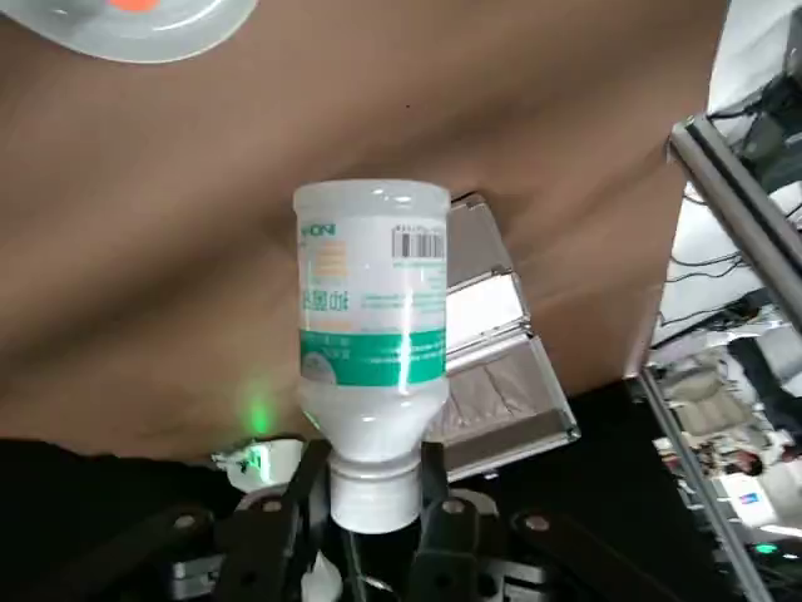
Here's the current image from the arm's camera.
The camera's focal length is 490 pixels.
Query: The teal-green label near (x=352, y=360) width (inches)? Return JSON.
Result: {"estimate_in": 0.5}
